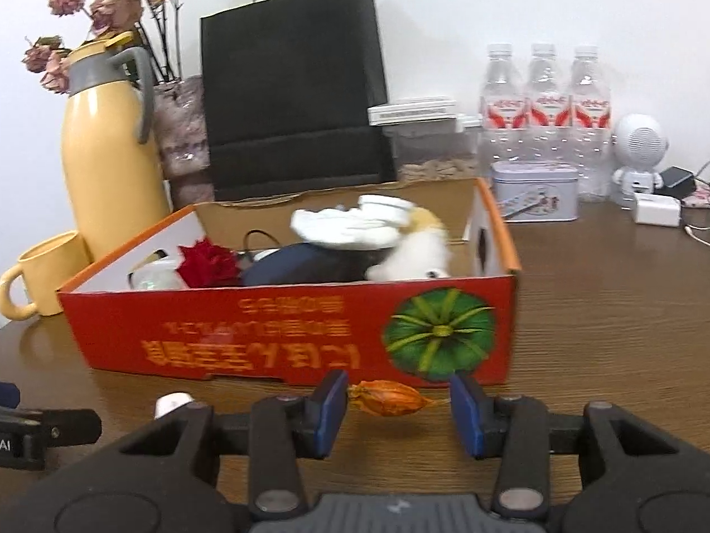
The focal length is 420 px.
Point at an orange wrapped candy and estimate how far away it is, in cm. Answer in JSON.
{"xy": [388, 397], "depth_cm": 16.2}
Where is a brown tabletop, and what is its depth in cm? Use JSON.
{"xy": [652, 330], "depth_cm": 26.0}
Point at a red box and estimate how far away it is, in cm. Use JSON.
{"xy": [301, 335], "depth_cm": 22.2}
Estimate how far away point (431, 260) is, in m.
0.298
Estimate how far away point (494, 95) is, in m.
0.517
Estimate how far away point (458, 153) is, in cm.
48.6
